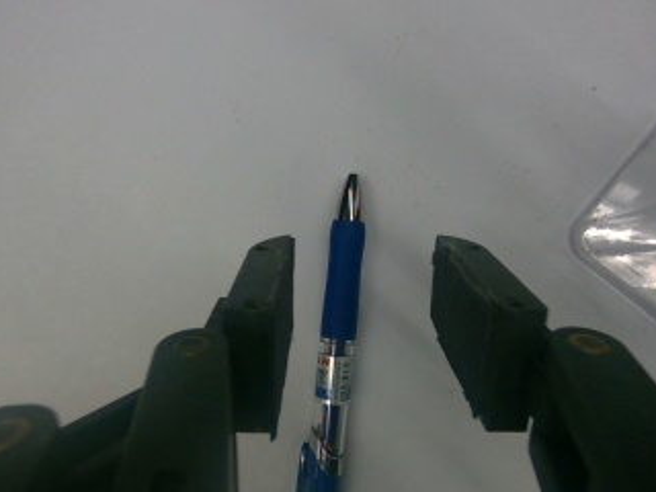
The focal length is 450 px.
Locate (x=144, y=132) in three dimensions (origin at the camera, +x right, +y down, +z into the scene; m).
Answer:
(-0.070, -0.043, 0.168)

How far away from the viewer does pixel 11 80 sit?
0.582ft

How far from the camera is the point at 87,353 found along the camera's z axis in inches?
6.47

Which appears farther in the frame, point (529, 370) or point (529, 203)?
point (529, 203)

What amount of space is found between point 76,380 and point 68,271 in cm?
4.1

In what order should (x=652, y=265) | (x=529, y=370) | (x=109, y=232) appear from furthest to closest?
1. (x=109, y=232)
2. (x=652, y=265)
3. (x=529, y=370)

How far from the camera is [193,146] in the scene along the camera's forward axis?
0.17m

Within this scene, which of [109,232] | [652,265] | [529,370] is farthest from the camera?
[109,232]

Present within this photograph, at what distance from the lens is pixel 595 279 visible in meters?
0.14

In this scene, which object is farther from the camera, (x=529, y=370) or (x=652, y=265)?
(x=652, y=265)

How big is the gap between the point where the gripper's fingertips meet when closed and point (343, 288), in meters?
0.04

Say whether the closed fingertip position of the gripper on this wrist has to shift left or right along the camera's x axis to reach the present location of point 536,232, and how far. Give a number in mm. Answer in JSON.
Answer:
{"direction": "right", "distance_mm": 61}

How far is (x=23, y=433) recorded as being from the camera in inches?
2.13

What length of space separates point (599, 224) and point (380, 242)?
0.07 m

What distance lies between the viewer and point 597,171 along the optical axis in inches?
5.78

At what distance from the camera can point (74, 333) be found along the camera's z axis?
16.6 centimetres

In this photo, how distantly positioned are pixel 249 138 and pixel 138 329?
81mm

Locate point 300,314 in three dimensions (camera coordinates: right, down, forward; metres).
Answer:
(-0.010, 0.024, 0.156)

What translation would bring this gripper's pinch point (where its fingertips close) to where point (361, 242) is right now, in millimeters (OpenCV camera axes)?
(3, -7, 40)

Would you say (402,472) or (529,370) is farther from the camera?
(402,472)

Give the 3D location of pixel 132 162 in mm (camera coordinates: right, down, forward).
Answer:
(-74, -31, 168)

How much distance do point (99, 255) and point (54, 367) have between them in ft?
0.15

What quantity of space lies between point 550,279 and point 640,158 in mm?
49

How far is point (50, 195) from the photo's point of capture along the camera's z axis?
0.17m

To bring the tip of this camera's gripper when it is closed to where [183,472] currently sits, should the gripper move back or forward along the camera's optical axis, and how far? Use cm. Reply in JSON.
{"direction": "back", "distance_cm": 6.4}

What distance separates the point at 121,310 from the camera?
0.16 metres

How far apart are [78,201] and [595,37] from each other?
0.19 meters
